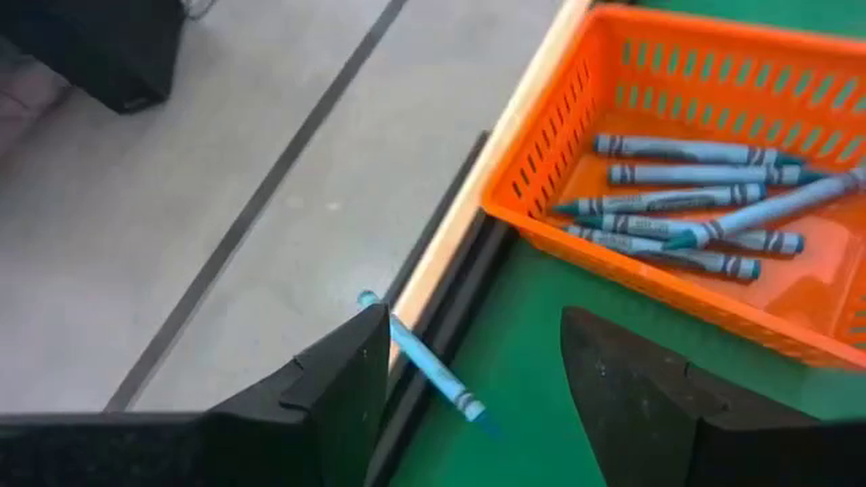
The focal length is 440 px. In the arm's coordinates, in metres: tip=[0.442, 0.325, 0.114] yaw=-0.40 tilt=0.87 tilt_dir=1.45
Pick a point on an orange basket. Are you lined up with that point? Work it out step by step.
Orange basket: at (637, 268)
Where the gripper would land if lowered straight down: (533, 391)
Error right in the picture ≈ 0.046 m
Error up in the picture ≈ 0.029 m
Picture right, in the arm's axes = (cos(yaw), sin(yaw)) = (cos(-0.40), sin(-0.40)) = (0.921, -0.389)
Picture up, in the arm's axes = (-sin(yaw), cos(yaw)) = (0.389, 0.921)
Move = error right · picture right + error up · picture up = 0.046 · (0.921, -0.389) + 0.029 · (0.389, 0.921) = (0.054, 0.009) m
Goal = tip + move = (0.442, 0.325) + (0.054, 0.009) = (0.496, 0.334) m
Length of the move = √(0.054² + 0.009²) = 0.055 m
Lined up (within 0.02 m)? 0.055 ≥ 0.02, so no
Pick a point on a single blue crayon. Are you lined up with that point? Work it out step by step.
Single blue crayon: at (422, 359)
Where the gripper would land if lowered straight down: (533, 391)
Error right in the picture ≈ -0.044 m
Error up in the picture ≈ 0.013 m
Picture right, in the arm's axes = (cos(yaw), sin(yaw)) = (cos(-0.40), sin(-0.40)) = (0.921, -0.389)
Picture up, in the arm's axes = (-sin(yaw), cos(yaw)) = (0.389, 0.921)
Move = error right · picture right + error up · picture up = -0.044 · (0.921, -0.389) + 0.013 · (0.389, 0.921) = (-0.035, 0.029) m
Goal = tip + move = (0.442, 0.325) + (-0.035, 0.029) = (0.407, 0.354) m
Length of the move = √((-0.035)² + 0.029²) = 0.045 m
Lined up (within 0.02 m)? 0.045 ≥ 0.02, so no
